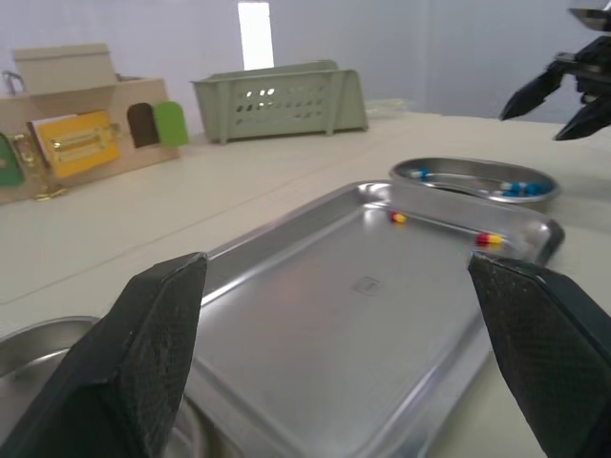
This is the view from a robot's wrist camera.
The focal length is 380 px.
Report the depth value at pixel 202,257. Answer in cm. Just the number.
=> 9.7
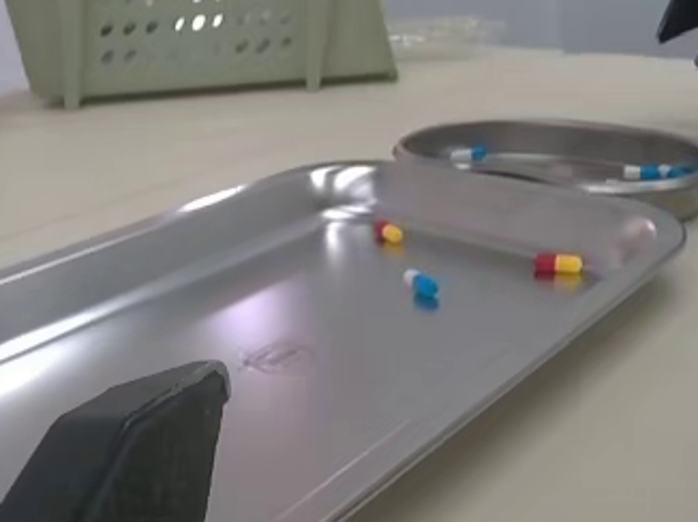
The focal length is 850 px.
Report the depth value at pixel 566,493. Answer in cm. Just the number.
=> 21.6
